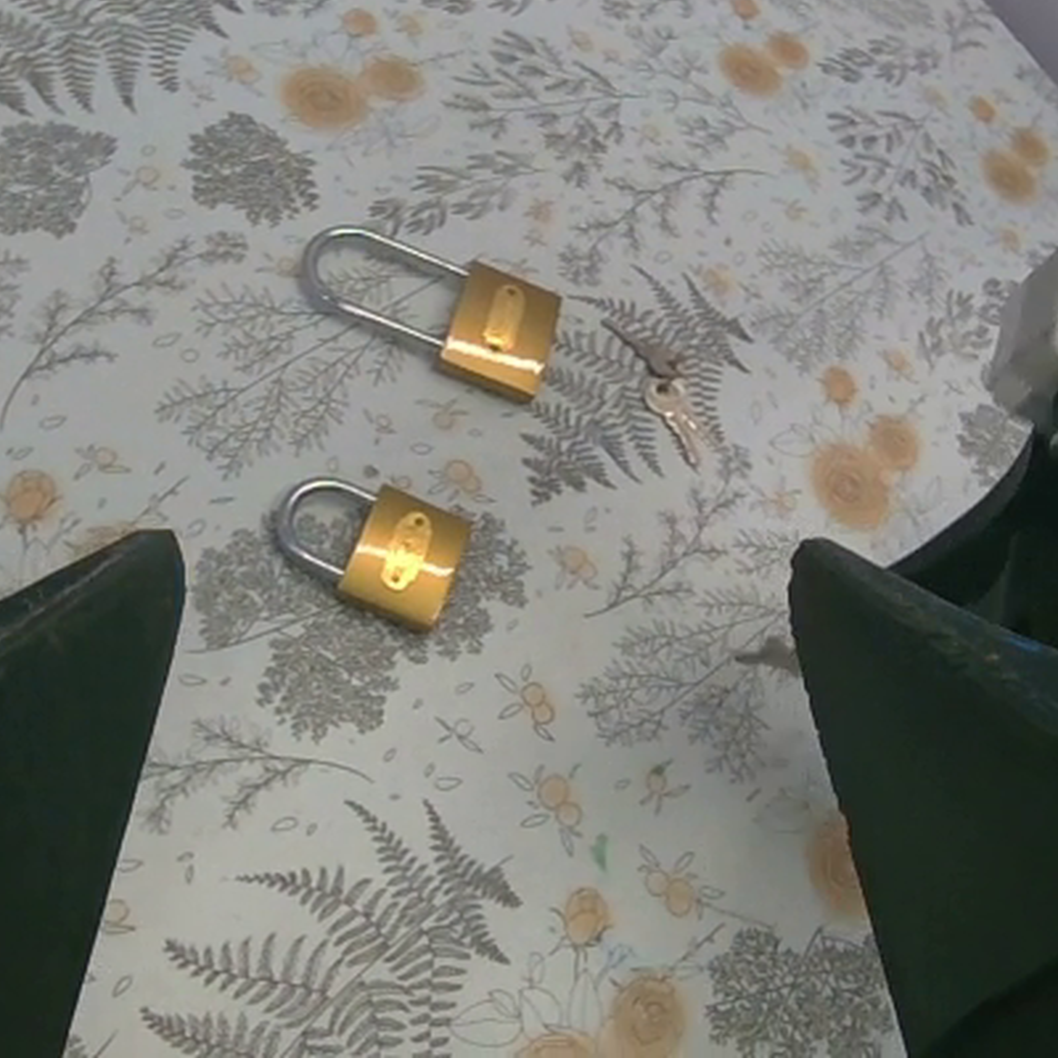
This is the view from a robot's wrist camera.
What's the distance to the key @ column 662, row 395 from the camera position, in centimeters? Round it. That's 48 centimeters.
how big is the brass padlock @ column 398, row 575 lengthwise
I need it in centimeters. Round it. Maybe 7 centimeters.
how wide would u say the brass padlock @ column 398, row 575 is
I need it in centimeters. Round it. Close to 5 centimeters.
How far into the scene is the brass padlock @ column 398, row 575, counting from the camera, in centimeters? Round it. The depth is 39 centimeters.
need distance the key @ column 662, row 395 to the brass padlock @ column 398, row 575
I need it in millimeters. It's about 165 millimeters.
